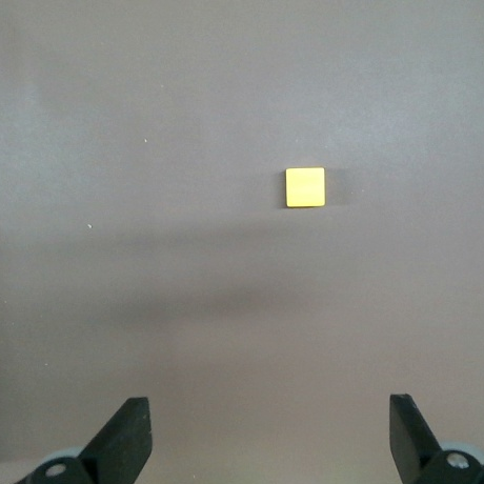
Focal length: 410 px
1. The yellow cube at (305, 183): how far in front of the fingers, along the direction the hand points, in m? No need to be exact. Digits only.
0.39
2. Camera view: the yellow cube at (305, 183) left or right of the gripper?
right
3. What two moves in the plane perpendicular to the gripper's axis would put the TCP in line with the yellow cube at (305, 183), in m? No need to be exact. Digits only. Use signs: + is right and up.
(0.03, 0.11)
